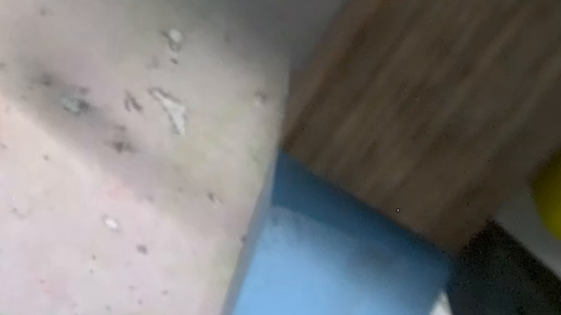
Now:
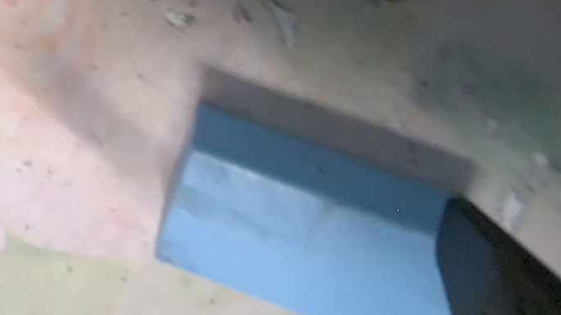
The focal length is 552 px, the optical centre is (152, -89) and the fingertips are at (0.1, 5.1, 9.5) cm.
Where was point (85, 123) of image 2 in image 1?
[4, 198]
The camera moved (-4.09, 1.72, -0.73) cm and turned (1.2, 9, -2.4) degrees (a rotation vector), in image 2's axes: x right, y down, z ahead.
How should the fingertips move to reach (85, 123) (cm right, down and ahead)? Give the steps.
Same point in image 1: (4, 198)
Lens distortion: small
With the camera's turn undone = (4, 198) rotated by (-1.2, -9, 2.4) degrees = (-110, 222)
Parallax in x = -110 - 85 = -195 px
Pixels from centre = -110 - 152 = -262 px
Depth = (focal length * move right - pixels from centre * move ahead) / parallax = (552 * (-4.09) - (-262) * (-0.73)) / (-195) = (-2257.68 - 191.26) / (-195) = -2448.94 / (-195) = 12.6 cm
Right of the camera ~ -1.5 cm
Down from the camera ~ 4.5 cm
Offset = (right, down, depth) - fingertips = (-1.5, 4.5, 12.6) - (0.1, 5.1, 9.5) = (-1.6, -0.6, 3.1) cm
Between the fingers? no
